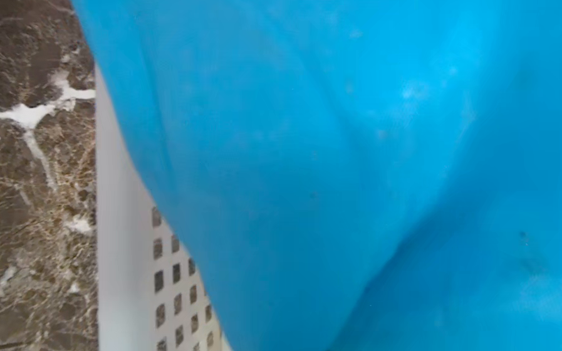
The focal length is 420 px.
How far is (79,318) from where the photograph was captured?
0.242 m

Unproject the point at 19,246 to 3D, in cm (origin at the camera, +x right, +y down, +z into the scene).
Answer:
(-14.3, 3.4, 24.1)

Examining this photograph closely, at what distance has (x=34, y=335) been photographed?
0.241 metres

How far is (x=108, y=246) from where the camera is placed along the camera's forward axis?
5.32 inches

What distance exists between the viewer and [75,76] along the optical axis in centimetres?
24.5

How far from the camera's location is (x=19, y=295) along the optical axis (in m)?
0.241

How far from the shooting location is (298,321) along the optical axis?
0.313ft

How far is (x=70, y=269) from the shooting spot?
0.793ft

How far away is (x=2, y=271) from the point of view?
0.790 feet

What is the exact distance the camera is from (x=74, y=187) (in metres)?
0.243
